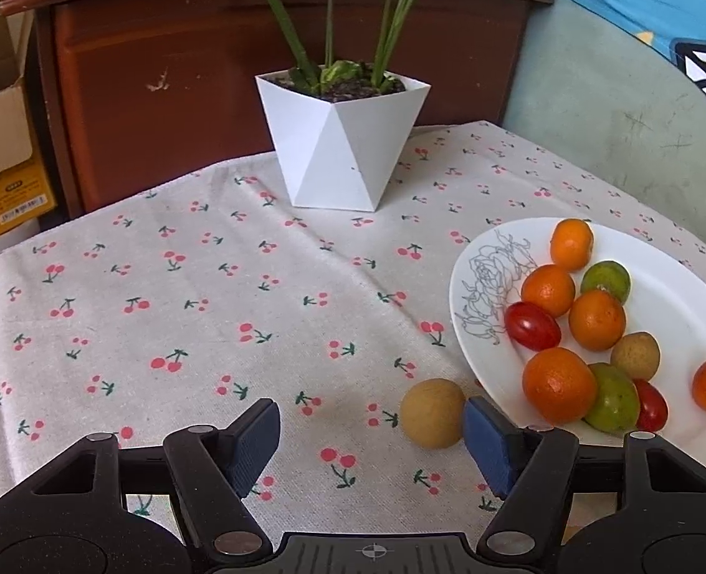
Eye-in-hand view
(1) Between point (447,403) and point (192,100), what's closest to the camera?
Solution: Point (447,403).
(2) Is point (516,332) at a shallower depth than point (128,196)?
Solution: Yes.
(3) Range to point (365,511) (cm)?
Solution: Approximately 15.7cm.
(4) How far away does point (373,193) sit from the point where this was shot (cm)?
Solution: Approximately 30.7cm.
